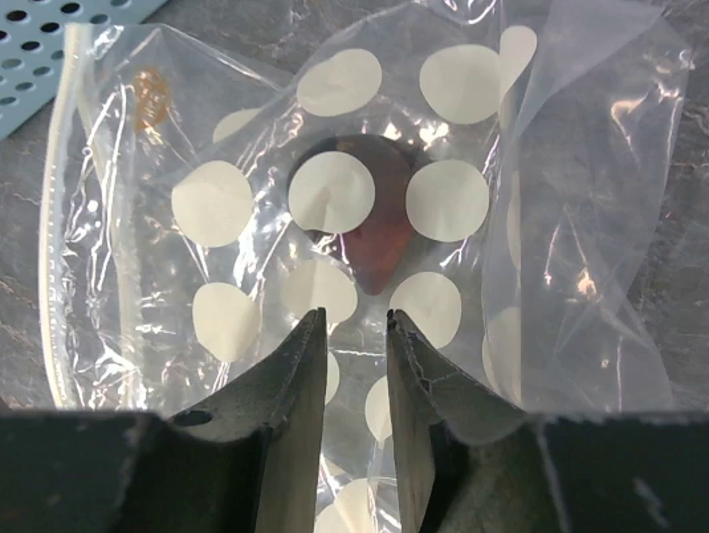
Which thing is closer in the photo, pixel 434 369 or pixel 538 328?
pixel 434 369

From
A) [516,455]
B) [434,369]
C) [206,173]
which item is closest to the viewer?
[516,455]

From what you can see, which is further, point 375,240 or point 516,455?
point 375,240

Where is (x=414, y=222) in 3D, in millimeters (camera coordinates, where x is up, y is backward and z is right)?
(16, -189, 22)

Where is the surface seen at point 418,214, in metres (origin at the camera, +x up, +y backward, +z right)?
(0.019, -0.188, 0.023)

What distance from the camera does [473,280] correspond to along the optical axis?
194mm

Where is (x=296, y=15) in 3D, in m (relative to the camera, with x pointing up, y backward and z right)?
(0.112, -0.228, -0.026)

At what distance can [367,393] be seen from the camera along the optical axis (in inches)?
8.63

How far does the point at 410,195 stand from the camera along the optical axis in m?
0.187

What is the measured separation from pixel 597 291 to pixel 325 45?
14.4 centimetres

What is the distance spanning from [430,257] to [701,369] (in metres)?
0.101

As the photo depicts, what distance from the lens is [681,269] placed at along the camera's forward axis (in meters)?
0.177

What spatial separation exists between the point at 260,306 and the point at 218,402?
4.04 inches

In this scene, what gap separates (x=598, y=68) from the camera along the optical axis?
0.589 feet

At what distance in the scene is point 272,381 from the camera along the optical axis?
0.093 metres

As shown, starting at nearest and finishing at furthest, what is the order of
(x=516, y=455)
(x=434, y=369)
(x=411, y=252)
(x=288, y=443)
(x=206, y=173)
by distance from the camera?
(x=516, y=455), (x=288, y=443), (x=434, y=369), (x=206, y=173), (x=411, y=252)

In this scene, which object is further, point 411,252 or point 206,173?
point 411,252

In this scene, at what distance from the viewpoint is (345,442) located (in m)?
0.222

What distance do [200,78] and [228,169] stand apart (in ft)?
0.223

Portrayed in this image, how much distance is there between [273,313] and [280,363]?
0.281 ft

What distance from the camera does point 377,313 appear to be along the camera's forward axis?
206mm

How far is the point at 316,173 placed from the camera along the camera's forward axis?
177mm

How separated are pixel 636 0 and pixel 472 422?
0.175 metres
